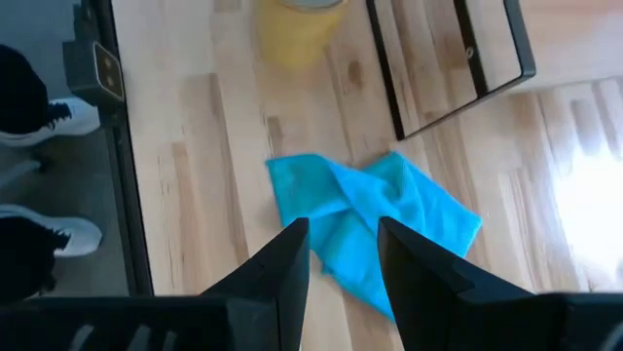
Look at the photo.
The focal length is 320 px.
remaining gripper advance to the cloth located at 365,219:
0.20 m.
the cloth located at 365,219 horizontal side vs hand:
Right.
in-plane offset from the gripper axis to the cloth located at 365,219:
Right by 0.04 m, down by 0.11 m.
